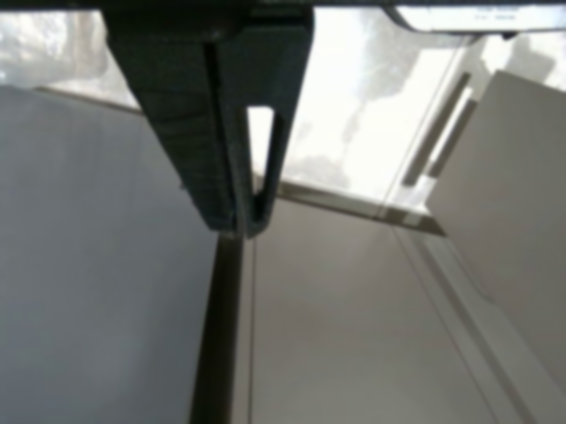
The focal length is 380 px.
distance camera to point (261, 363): 32.0 centimetres.
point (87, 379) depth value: 24.9 centimetres.
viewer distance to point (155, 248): 36.4 centimetres.
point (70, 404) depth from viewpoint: 23.5 centimetres.
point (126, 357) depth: 27.0 centimetres.
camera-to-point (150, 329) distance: 29.5 centimetres.
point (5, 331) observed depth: 25.3 centimetres.
